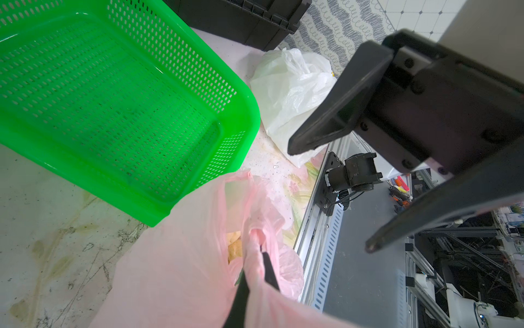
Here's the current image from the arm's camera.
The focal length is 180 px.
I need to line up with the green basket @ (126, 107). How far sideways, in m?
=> 0.22 meters to the left
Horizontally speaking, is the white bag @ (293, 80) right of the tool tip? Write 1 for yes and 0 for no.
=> 1
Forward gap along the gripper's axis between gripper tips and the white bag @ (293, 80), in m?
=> 0.36 meters
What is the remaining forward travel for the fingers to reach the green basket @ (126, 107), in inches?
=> 10 inches
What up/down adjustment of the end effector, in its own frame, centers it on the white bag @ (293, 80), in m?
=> 0.05 meters up
